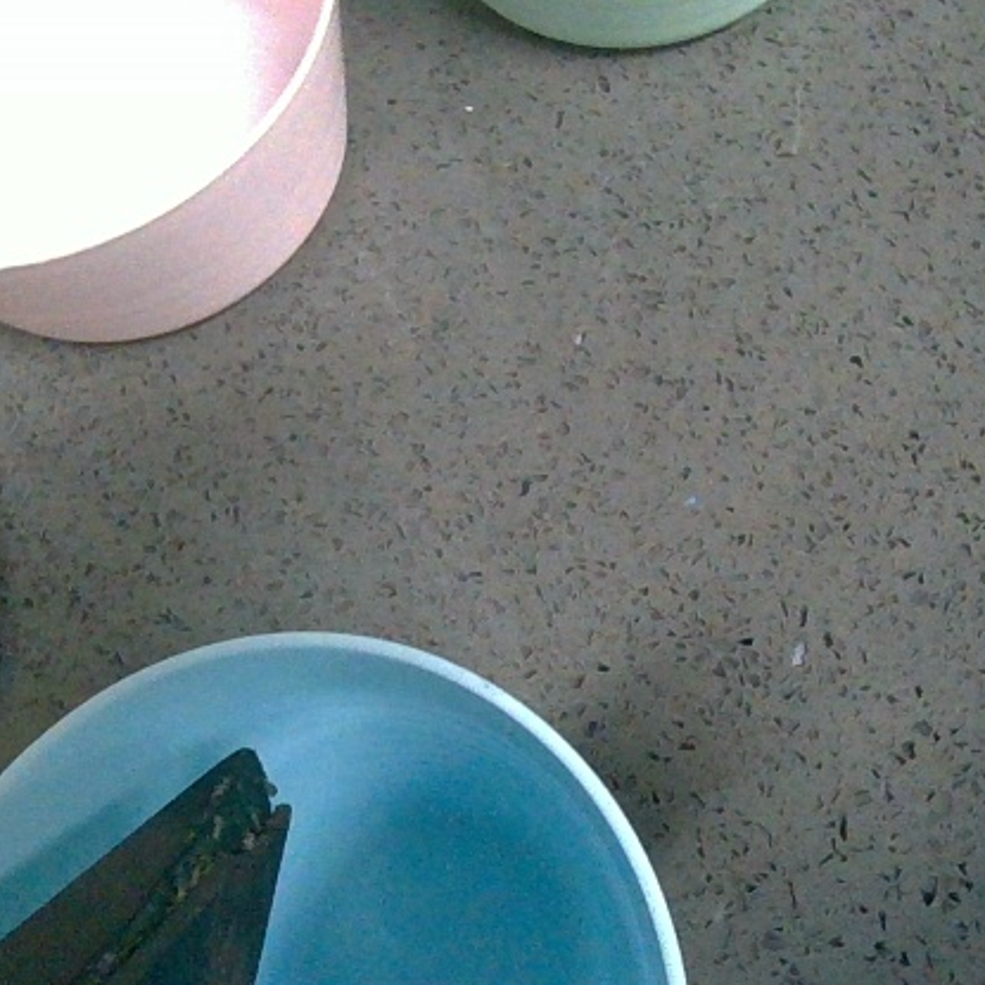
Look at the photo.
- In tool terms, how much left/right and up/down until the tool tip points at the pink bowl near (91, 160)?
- left by 0.115 m / up by 0.042 m
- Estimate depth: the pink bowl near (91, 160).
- 0.213 m
